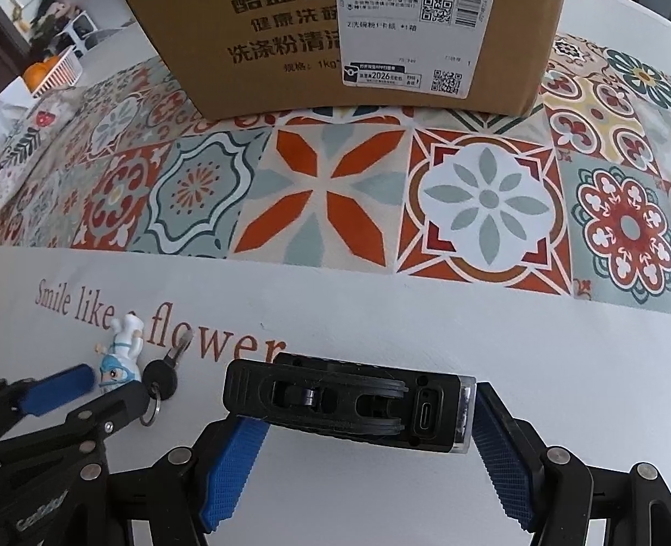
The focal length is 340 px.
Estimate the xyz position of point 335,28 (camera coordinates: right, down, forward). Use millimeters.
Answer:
(-3, -131, 144)

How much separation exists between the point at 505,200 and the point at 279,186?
12.8cm

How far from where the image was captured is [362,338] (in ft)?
0.49

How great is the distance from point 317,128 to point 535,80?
13.8cm

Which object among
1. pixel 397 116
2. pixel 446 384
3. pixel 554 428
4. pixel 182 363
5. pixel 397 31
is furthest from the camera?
pixel 397 116

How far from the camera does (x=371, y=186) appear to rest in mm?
179

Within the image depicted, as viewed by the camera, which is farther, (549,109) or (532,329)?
(549,109)

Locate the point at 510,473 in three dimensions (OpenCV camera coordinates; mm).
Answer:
(46, 53, 68)

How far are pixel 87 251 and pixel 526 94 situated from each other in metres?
0.33

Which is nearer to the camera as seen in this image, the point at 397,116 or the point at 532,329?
the point at 532,329

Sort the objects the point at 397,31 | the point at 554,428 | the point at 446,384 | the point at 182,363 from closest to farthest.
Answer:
1. the point at 446,384
2. the point at 554,428
3. the point at 397,31
4. the point at 182,363

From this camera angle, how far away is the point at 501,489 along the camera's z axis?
0.239 ft

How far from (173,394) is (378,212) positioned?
147mm

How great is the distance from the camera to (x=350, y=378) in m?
0.09

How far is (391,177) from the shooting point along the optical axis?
0.585 feet

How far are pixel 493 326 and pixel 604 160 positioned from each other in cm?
14.2

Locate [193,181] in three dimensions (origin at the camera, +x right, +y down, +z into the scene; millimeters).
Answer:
(-99, -65, 213)

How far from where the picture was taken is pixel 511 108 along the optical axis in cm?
16.7

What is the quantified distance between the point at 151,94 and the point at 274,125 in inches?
8.12

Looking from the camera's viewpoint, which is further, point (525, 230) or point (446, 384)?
point (525, 230)

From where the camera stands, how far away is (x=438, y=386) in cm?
9.3

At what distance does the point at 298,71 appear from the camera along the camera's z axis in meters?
0.18

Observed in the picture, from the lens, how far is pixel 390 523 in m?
0.12
